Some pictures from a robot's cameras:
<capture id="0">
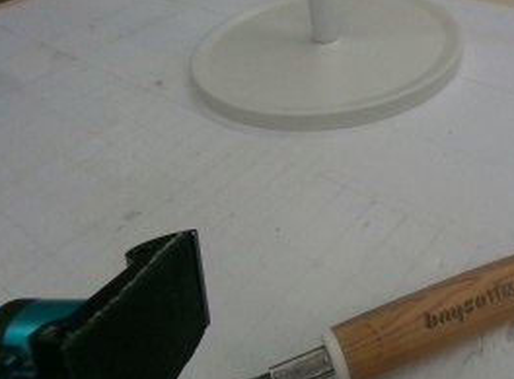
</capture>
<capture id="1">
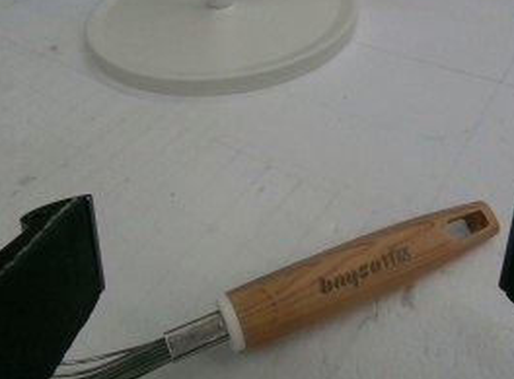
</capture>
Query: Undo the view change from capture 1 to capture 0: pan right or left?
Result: right
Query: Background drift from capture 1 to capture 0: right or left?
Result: right
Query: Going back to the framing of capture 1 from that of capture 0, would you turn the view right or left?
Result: right
